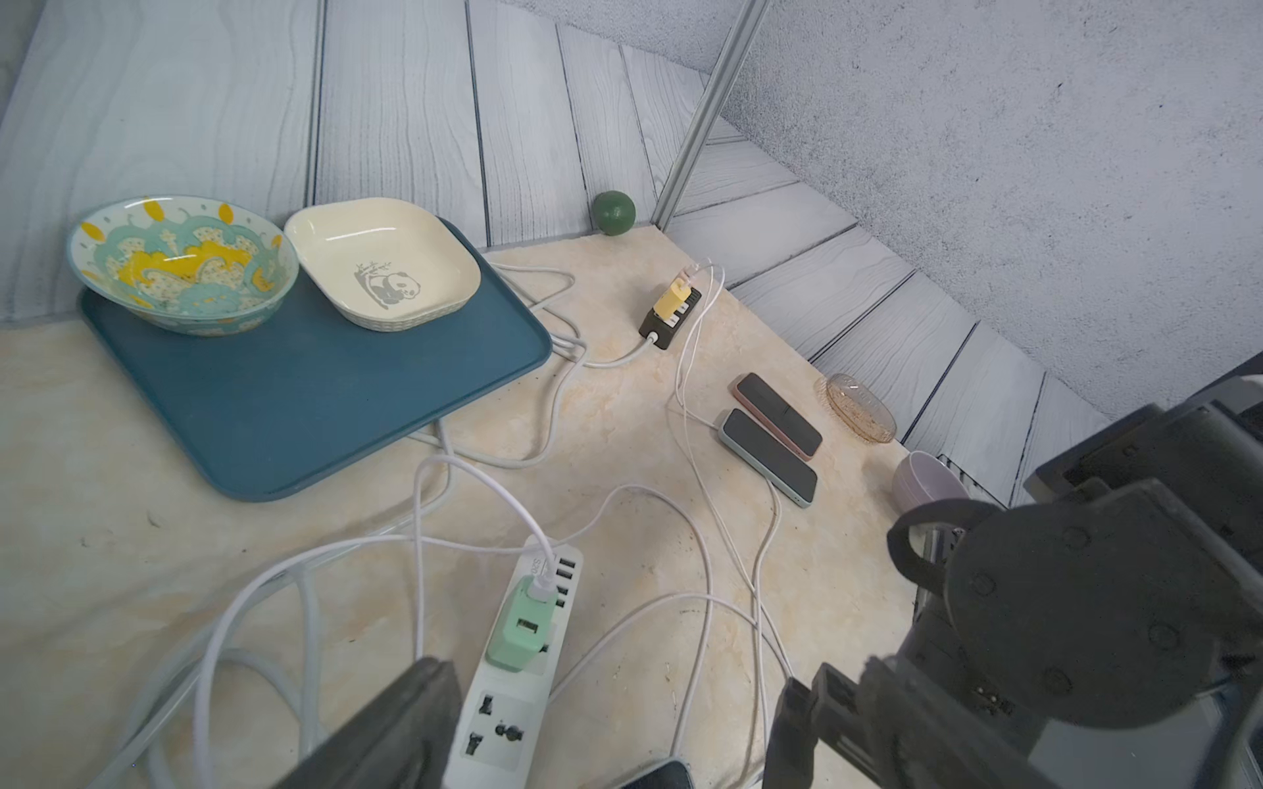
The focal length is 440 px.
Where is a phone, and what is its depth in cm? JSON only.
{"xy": [747, 439], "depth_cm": 56.2}
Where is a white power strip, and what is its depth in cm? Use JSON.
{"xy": [506, 699], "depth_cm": 27.3}
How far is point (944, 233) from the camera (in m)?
0.79
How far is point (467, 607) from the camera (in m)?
0.32
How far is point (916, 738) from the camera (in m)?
0.08
